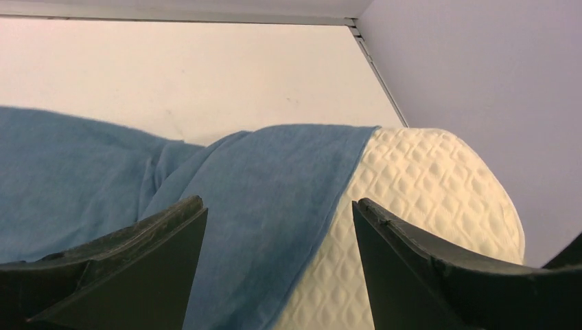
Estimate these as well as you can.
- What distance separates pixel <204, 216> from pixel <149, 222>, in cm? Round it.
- 4 centimetres.
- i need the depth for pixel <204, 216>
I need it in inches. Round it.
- 6 inches.
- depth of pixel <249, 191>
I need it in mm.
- 208 millimetres.
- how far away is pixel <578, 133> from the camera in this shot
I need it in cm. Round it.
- 51 centimetres.
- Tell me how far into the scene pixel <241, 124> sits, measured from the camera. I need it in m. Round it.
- 0.46 metres.
